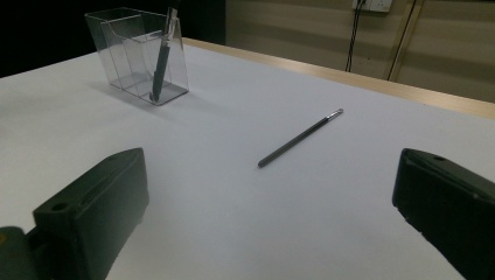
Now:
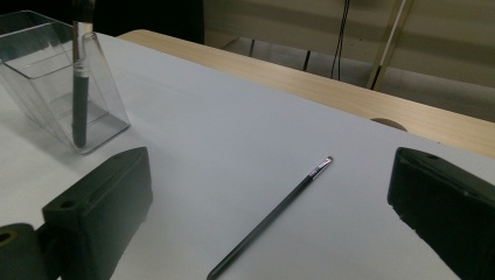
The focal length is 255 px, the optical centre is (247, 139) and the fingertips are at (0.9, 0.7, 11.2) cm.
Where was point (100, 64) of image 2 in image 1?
[178, 41]
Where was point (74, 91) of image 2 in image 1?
[160, 56]
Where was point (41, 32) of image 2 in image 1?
[134, 22]
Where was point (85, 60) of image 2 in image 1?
[171, 35]
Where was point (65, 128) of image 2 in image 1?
[142, 90]
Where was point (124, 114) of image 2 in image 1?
[185, 83]
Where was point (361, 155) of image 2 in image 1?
[370, 110]
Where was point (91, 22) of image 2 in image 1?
[177, 10]
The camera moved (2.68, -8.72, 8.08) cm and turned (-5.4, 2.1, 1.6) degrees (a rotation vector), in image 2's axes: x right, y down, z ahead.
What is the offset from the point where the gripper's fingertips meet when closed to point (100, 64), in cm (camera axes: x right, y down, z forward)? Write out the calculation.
Same point in image 1: (178, 41)
Lens distortion: small
With the camera's turn undone = (178, 41) rotated by (5.4, -2.1, -1.6) degrees = (161, 13)
Parallax in x = 161 − 100 = 61 px
Pixels from centre = 161 − 247 = -86 px
Depth = (focal length × move right − pixels from centre × move ahead) ÷ parallax = (255 × 2.68 − (-86) × 8.08) ÷ 61 = (683.4 − (-694.88)) ÷ 61 = 1378.28 ÷ 61 = 22.6 cm
Right of the camera = (x − centre x) × depth ÷ focal length = (100 − 247) × 22.6 ÷ 255 = -13.0 cm
Down from the camera = (y − centre y) × depth ÷ focal length = (64 − 139) × 22.6 ÷ 255 = -6.6 cm
Offset = (right, down, depth) − fingertips = (-13.0, -6.6, 22.6) − (0.9, 0.7, 11.2) = (-13.9, -7.3, 11.4) cm
Would the fingertips close on that exact spot? no
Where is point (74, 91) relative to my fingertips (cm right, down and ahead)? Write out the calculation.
Same point in image 1: (160, 56)
Lens distortion: small
With the camera's turn undone = (160, 56) rotated by (5.4, -2.1, -1.6) degrees = (143, 30)
Parallax in x = 143 − 74 = 69 px
Pixels from centre = 143 − 247 = -104 px
Depth = (focal length × move right − pixels from centre × move ahead) ÷ parallax = (255 × 2.68 − (-104) × 8.08) ÷ 69 = (683.4 − (-840.32)) ÷ 69 = 1523.72 ÷ 69 = 22.1 cm
Right of the camera ≈ -15.2 cm
Down from the camera ≈ -4.2 cm
Offset = (right, down, depth) − fingertips = (-15.2, -4.2, 22.1) − (0.9, 0.7, 11.2) = (-16.1, -4.9, 10.9) cm
Would the fingertips close on that exact spot? no
